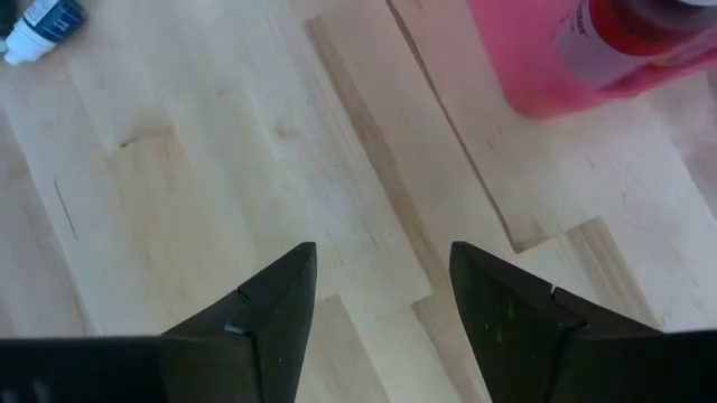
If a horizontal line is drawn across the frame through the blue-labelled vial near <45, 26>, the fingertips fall below it.
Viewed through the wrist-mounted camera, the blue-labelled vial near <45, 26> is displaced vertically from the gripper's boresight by 76 mm up.
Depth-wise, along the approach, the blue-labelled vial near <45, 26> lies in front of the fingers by 119 mm.
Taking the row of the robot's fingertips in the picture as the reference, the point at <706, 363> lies below it.
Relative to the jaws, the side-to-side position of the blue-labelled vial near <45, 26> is 178 mm left.
